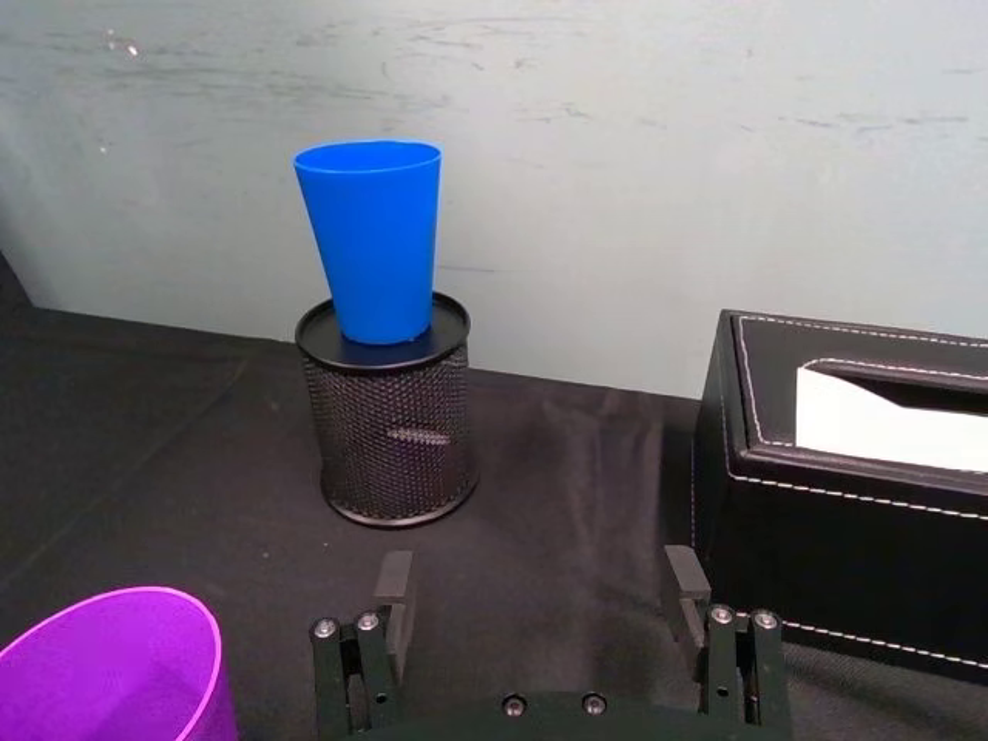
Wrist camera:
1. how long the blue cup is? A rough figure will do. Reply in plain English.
It measures roughly 0.09 m.
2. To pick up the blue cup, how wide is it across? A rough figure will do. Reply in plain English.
My estimate is 0.05 m.
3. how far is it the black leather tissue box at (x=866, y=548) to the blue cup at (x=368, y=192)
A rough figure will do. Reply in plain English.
roughly 0.23 m
